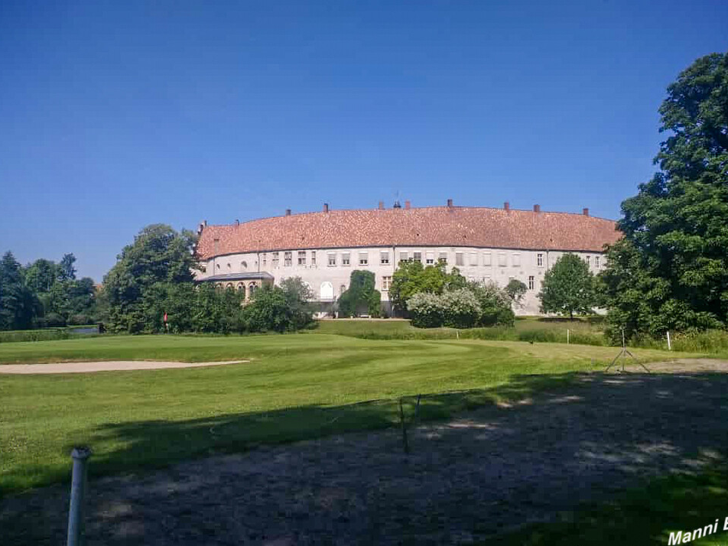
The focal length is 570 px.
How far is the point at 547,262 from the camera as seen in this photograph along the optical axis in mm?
71149

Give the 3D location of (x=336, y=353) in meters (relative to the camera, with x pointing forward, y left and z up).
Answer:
(23.04, 1.13, -3.26)

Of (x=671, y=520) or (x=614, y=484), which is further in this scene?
(x=614, y=484)

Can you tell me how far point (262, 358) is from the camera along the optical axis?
23.3 metres

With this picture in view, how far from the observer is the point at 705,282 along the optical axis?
1049 inches

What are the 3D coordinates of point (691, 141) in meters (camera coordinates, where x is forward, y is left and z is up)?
(29.81, -17.14, 6.90)

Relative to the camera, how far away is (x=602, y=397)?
1155 centimetres

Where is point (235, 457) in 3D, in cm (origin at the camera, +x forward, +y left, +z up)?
(723, 163, -234)

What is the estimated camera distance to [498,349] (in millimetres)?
25428

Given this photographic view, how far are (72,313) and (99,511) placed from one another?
255 feet

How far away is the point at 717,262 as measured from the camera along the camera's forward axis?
26079mm

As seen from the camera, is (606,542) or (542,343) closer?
(606,542)

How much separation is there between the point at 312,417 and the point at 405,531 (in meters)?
4.78

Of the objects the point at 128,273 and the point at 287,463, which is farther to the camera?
the point at 128,273

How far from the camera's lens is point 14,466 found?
22.1ft

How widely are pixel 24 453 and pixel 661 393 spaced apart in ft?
37.7

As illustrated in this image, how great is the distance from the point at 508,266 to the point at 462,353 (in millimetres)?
48404

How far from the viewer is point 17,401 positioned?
13702mm

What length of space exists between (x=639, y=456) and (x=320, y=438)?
166 inches

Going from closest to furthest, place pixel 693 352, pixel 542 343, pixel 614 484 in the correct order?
pixel 614 484, pixel 693 352, pixel 542 343

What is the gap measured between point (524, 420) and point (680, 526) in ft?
15.4

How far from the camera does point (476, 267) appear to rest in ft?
225

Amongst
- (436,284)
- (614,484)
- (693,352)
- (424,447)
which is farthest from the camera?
(436,284)
